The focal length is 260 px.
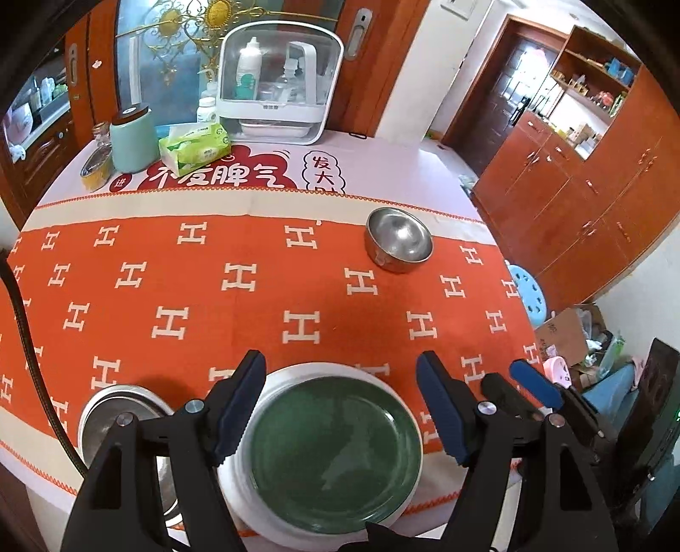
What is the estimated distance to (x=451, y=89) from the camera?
222.7cm

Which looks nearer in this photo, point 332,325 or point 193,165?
point 332,325

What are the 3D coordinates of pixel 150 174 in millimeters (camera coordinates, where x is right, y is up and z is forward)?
(-388, 235, 401)

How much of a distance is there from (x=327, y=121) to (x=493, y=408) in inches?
30.06

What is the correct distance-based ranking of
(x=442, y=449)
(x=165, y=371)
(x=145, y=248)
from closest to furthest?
(x=165, y=371), (x=442, y=449), (x=145, y=248)

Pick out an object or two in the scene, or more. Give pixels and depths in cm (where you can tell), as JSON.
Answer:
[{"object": "shallow steel dish", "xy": [115, 410]}, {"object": "white storage box", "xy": [279, 81], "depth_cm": 42.3}, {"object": "white plate", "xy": [238, 497], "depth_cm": 18.7}, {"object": "steel bowl", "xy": [398, 240], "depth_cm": 40.9}, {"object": "orange cloth", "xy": [179, 280], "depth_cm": 31.2}, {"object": "green plate", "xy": [336, 459], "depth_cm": 22.6}]

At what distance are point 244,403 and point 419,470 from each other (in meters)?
0.231

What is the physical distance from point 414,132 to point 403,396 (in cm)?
73.9

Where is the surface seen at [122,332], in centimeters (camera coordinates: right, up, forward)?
(-28.0, -5.8, 25.0)

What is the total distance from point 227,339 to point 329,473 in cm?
19.2

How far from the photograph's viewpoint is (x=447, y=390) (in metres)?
0.088

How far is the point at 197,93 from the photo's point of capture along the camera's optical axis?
19.04 inches

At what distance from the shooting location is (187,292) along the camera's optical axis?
307mm

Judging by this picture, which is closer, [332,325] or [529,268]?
[332,325]

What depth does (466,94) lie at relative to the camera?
220.1 cm

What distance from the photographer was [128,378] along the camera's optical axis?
227 mm

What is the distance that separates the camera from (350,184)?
0.513 metres

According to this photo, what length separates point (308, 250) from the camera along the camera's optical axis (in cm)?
39.3
